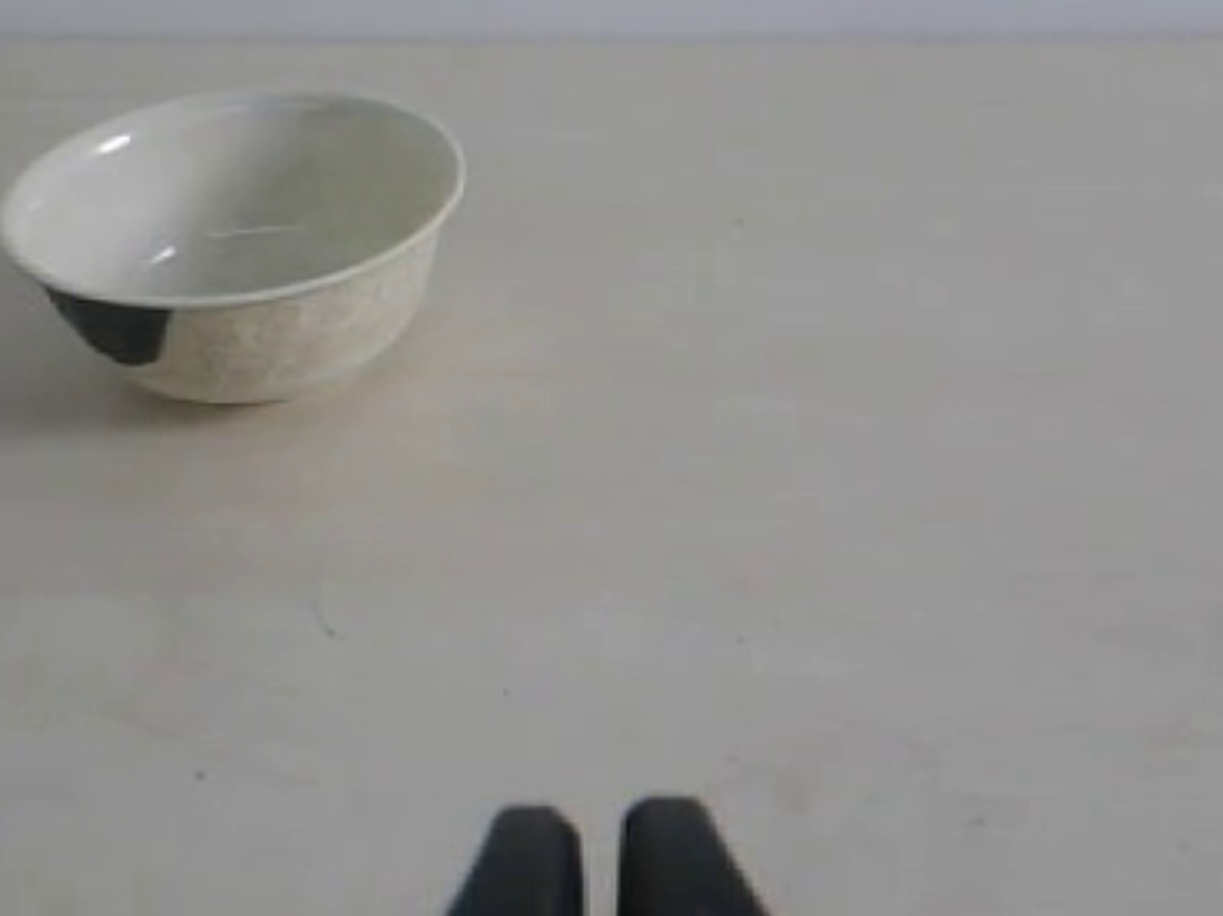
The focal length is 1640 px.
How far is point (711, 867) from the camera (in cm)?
10.1
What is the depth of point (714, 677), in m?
0.370
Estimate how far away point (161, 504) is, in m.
0.430
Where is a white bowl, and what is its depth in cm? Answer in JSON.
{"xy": [234, 248], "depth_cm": 50.2}
